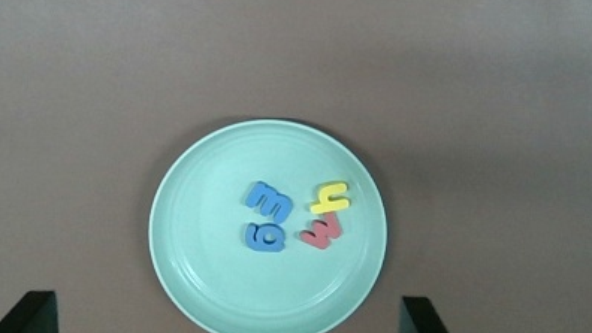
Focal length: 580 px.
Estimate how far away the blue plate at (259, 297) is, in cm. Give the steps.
Actual size ≈ 19.9 cm
Opposite edges: (150, 232), (386, 232)
Apparent size = 386 - 150 = 236 px
Distance from the camera = focal length * actual size / apparent size = 580 * 19.9 / 236 = 48.9 cm
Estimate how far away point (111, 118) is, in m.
0.50
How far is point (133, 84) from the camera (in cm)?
49.4
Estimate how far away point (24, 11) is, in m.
0.48
